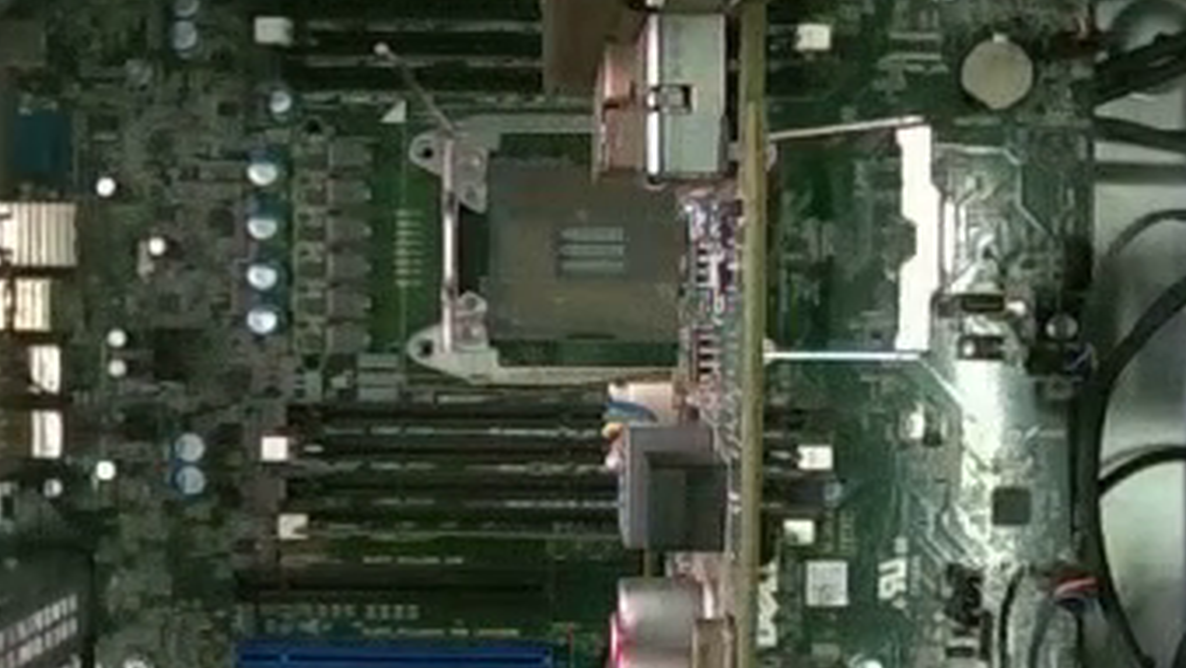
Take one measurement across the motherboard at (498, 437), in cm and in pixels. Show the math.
Physical size ≈ 28.9 cm
Endpoints: (37, 430), (1062, 447)
Size in the image = sqrt((1062 - 37)^2 + (447 - 430)^2) = 1025 px
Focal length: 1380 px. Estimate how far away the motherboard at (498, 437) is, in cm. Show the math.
Distance from the camera = focal length * physical size / size in the image = 1380 * 28.9 / 1025 = 38.9 cm
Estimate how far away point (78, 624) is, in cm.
38.7
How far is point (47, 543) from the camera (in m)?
0.384
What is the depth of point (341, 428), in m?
0.390
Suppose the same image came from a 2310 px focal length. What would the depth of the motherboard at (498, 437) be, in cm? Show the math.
Distance from the camera = focal length * physical size / size in the image = 2310 * 28.9 / 1025 = 65.1 cm
